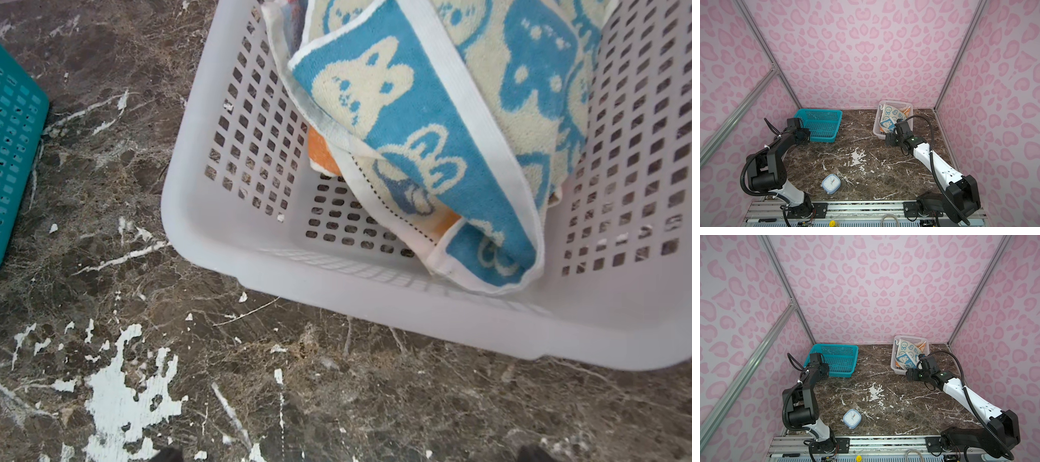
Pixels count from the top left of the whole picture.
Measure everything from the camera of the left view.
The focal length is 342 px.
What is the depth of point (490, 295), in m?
0.209
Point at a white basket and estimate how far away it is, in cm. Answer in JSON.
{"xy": [442, 329], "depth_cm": 15.0}
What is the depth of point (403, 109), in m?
0.207
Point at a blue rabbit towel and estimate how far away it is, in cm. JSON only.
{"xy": [416, 123], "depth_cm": 20.5}
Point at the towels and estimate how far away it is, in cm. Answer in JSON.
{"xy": [522, 71], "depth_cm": 18.8}
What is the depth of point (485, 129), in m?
0.191
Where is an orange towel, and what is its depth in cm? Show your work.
Position in the image: (320, 152)
Edges: (308, 129), (330, 174)
Apparent size = √((330 - 308)² + (174 - 129)²) = 50 px
Real size ≈ 3.9 cm
Depth = focal length · real size / apparent size = 342 · 3.9 / 50 = 26.7 cm
